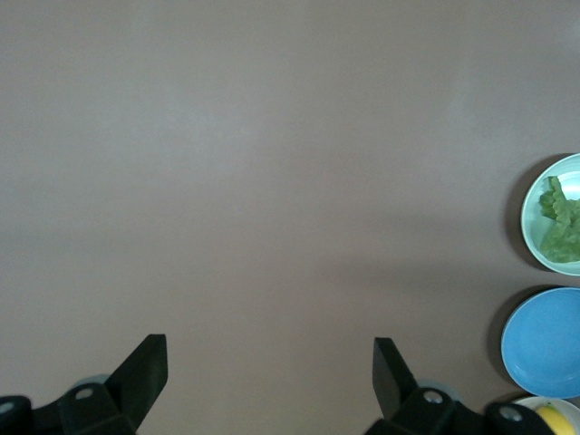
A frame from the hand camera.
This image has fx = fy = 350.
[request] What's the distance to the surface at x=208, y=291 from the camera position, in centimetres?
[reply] Around 60.6 cm.
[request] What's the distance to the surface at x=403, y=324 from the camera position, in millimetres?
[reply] Approximately 605 mm.
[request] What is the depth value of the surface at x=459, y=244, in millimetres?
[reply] The depth is 584 mm.
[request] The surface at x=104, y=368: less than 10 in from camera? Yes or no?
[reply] no
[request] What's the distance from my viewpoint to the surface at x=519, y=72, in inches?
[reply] The surface at x=519, y=72 sits about 21.4 in away.
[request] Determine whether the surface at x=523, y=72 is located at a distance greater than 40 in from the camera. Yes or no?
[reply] no
